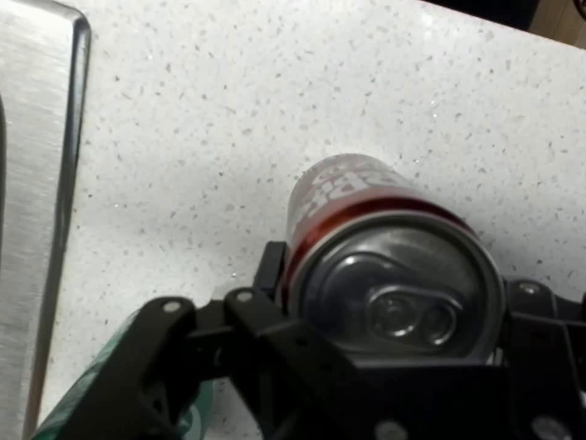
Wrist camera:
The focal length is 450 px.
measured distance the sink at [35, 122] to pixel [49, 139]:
0.9 cm
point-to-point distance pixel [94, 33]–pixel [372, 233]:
15.5 cm
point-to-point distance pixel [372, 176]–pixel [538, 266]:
11.6 cm
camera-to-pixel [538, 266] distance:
21.9 cm
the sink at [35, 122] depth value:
20.1 cm
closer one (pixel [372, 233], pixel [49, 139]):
pixel [372, 233]
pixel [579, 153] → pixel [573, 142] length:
0.6 cm
